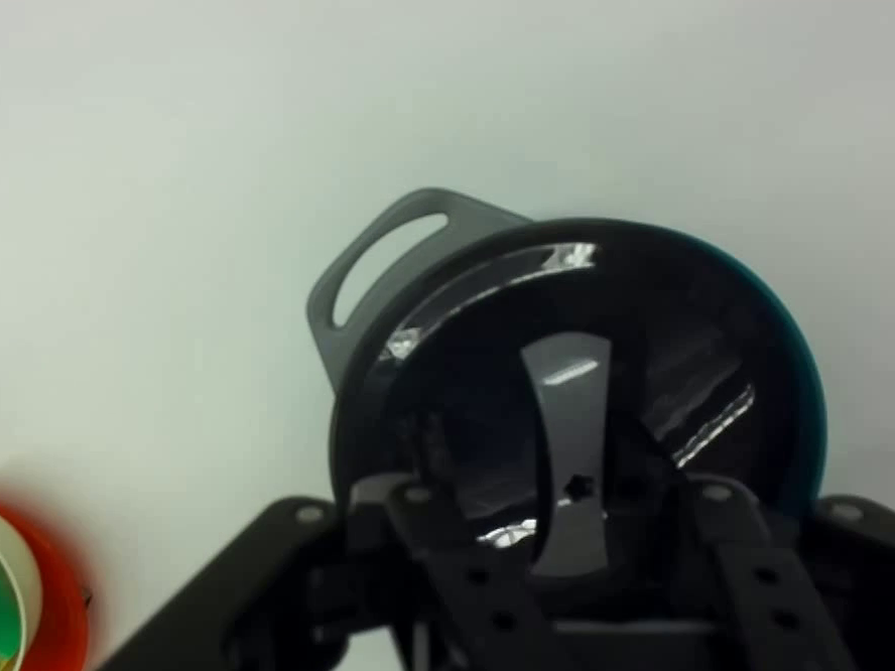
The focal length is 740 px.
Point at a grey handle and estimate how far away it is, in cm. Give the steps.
Location: (476, 220)
Edges: (315, 340), (475, 199)
Size in pixels = √((475 - 315)² + (340 - 199)²) = 213 px
Physical size ≈ 7.2 cm
Depth = focal length × physical size / size in pixels = 740 × 7.2 / 213 = 25.0 cm
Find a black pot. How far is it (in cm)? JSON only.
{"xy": [512, 285], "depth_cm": 15.7}
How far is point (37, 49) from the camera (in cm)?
24.9
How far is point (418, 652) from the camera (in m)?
0.11
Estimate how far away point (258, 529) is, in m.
0.12
